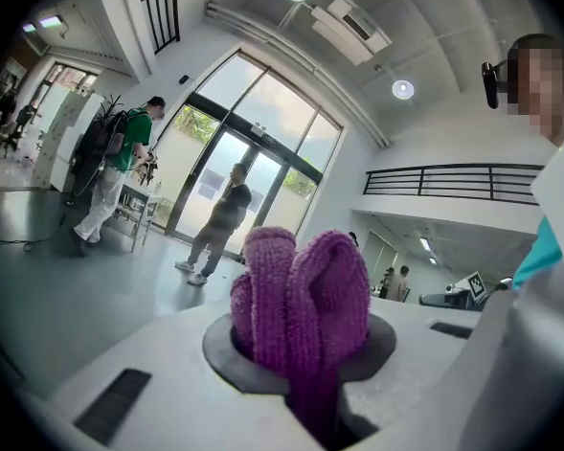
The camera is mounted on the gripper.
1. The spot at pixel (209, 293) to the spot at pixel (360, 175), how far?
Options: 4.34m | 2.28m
4.34m
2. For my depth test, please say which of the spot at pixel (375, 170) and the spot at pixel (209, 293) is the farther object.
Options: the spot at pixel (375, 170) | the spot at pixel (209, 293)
the spot at pixel (375, 170)
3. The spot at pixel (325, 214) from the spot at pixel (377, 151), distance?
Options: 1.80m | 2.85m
2.85m
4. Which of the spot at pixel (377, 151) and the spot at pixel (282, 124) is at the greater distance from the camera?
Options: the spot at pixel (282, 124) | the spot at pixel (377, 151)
the spot at pixel (377, 151)
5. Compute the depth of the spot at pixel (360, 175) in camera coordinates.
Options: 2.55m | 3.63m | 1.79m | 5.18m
3.63m
